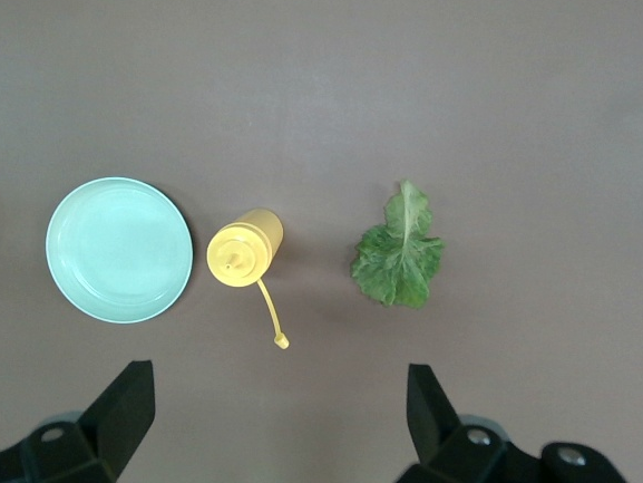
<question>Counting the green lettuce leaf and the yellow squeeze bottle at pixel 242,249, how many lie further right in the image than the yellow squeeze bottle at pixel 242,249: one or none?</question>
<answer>one</answer>
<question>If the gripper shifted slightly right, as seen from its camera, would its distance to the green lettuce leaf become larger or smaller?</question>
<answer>smaller</answer>
